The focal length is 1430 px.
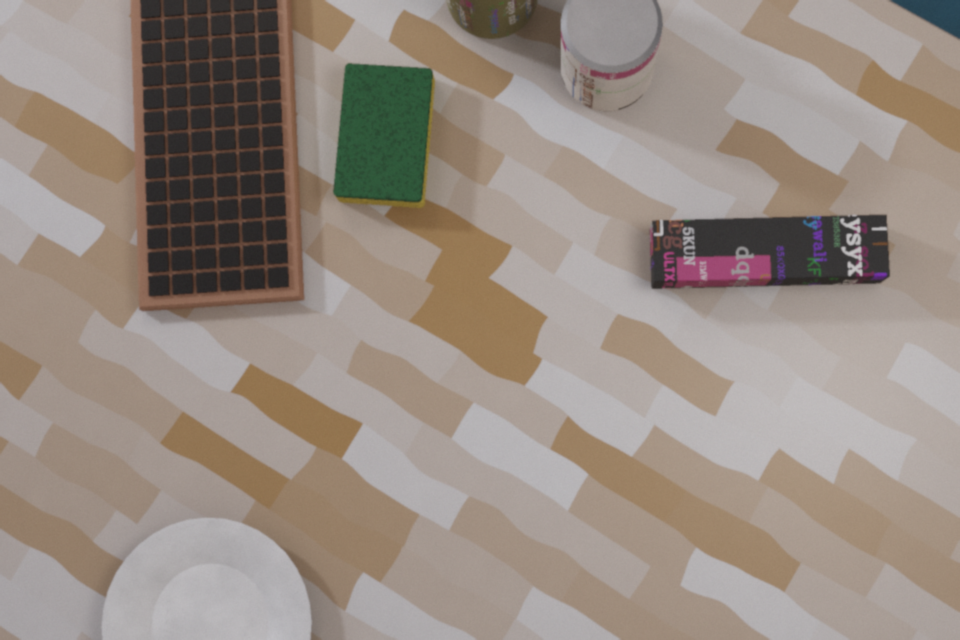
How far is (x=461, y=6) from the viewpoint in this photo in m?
1.096

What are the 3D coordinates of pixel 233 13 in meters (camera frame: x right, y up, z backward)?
(-0.199, 0.247, -1.157)

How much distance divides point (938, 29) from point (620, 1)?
279 millimetres

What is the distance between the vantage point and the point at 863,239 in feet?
3.554

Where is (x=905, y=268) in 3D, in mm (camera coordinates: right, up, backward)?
(331, 40, -1115)

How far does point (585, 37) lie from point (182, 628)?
21.32 inches

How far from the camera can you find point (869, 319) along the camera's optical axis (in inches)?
43.74

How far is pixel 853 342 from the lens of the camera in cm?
110.9

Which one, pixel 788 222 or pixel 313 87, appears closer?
pixel 788 222

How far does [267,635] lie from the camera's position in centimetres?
110.0

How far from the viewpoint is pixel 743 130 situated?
1.136m

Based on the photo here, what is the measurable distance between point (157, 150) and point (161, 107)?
3.5 centimetres

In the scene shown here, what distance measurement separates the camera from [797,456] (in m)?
1.100

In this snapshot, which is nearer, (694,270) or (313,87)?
(694,270)

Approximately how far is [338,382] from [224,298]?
111 millimetres

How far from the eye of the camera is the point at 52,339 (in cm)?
114.4
